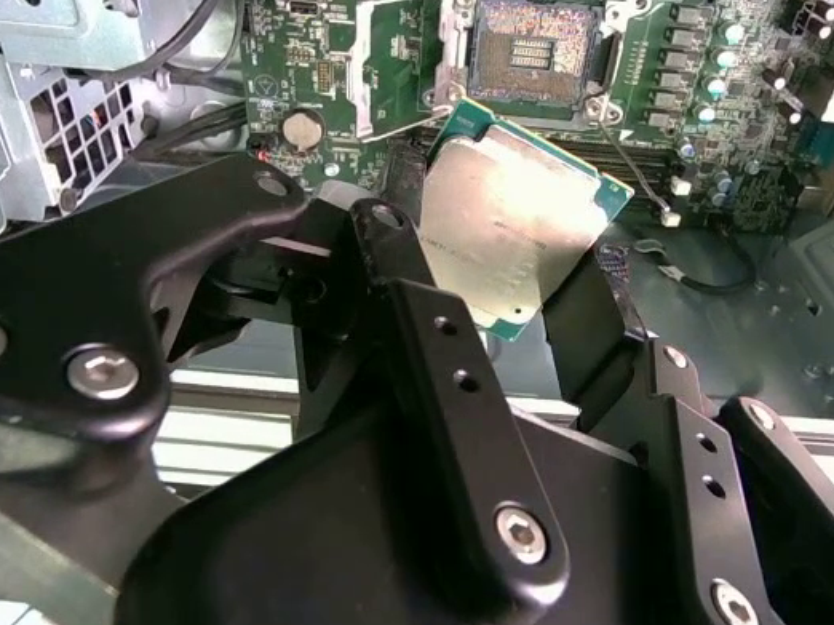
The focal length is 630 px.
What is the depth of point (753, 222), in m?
0.361
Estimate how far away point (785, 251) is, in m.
0.316
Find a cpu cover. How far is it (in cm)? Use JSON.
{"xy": [398, 64], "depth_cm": 31.4}
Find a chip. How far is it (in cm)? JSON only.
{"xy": [512, 218], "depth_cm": 14.6}
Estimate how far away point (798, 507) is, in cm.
9.5
